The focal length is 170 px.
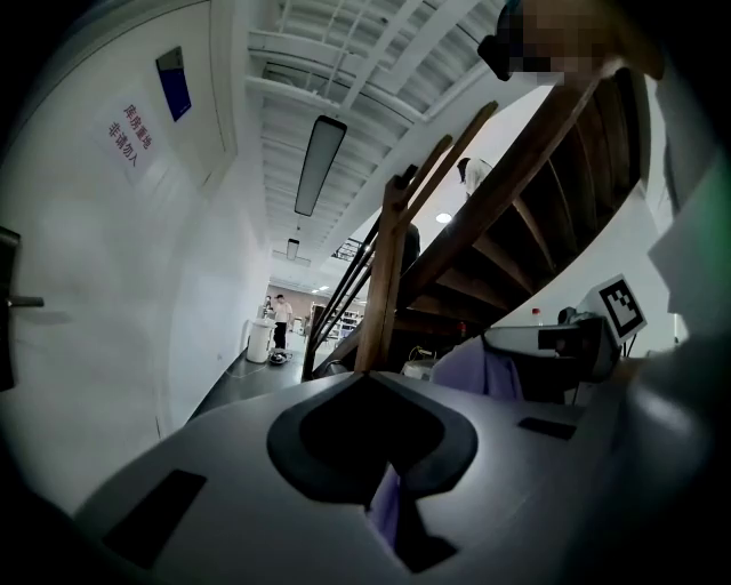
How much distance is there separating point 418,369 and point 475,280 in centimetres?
83.3

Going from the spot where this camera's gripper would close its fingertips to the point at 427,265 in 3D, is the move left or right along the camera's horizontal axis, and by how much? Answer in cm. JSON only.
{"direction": "right", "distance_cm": 35.4}

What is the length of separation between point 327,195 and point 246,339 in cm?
315.9

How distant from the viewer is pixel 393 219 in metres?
1.16

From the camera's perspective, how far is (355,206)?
1965mm

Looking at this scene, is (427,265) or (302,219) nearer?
(427,265)

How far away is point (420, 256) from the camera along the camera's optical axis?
0.98 m

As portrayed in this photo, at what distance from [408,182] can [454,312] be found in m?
1.10

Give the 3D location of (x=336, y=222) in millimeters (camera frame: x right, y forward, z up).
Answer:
(-397, 2530, 1042)

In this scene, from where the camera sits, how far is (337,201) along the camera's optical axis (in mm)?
2029

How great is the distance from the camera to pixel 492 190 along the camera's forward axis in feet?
1.96

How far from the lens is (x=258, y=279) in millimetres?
3236

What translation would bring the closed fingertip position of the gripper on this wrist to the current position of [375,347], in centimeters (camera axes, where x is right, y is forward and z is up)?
(6.9, 89.0, -29.3)

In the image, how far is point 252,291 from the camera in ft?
9.62

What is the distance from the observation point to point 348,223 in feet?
7.44

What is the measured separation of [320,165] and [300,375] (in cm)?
303.1

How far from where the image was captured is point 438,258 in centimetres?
85.1

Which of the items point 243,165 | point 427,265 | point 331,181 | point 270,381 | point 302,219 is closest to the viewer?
point 427,265

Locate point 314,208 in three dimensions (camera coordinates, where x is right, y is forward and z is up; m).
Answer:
(-0.662, 2.231, 1.139)

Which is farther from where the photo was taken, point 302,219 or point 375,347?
point 302,219

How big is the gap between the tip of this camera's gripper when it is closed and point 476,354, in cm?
12.1

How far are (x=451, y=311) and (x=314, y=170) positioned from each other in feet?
5.09

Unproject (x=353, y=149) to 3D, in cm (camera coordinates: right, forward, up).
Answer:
(-7.5, 125.0, 122.2)

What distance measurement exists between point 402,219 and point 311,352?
2463 millimetres

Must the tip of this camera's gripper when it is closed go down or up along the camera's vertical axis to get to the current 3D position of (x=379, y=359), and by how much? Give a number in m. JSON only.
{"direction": "down", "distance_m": 0.367}

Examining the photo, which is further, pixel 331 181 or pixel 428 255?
pixel 331 181

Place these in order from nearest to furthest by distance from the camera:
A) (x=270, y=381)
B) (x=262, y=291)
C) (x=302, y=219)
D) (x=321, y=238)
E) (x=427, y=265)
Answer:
(x=427, y=265)
(x=270, y=381)
(x=302, y=219)
(x=321, y=238)
(x=262, y=291)
